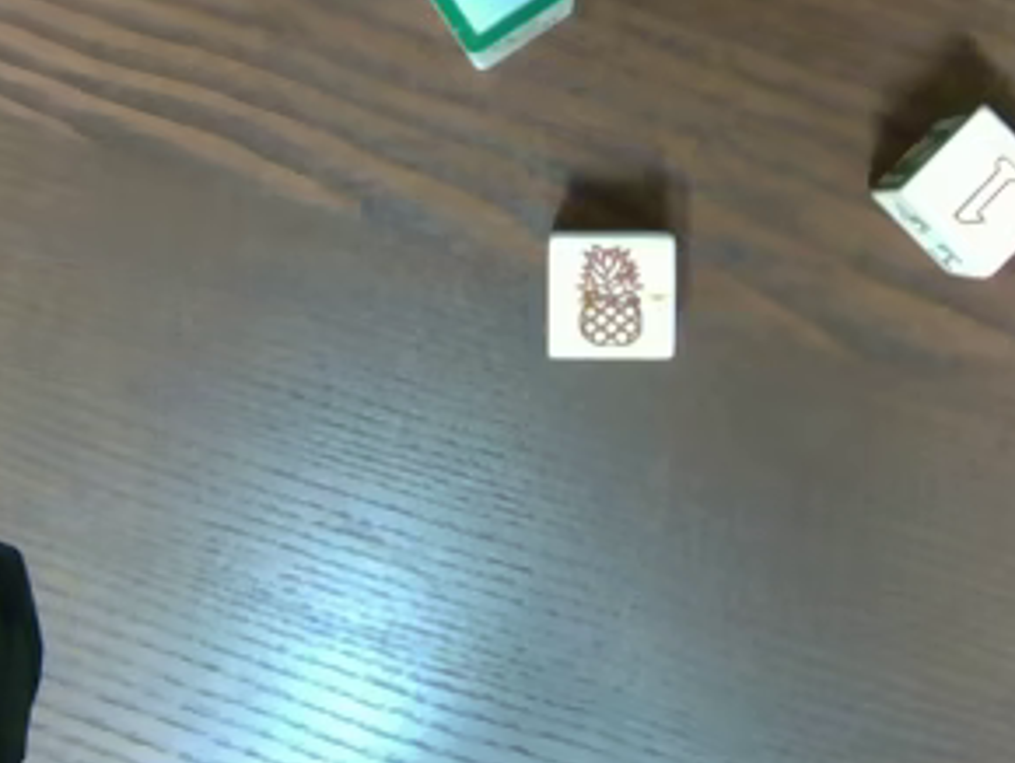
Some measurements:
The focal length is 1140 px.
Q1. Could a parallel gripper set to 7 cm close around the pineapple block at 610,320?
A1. Yes

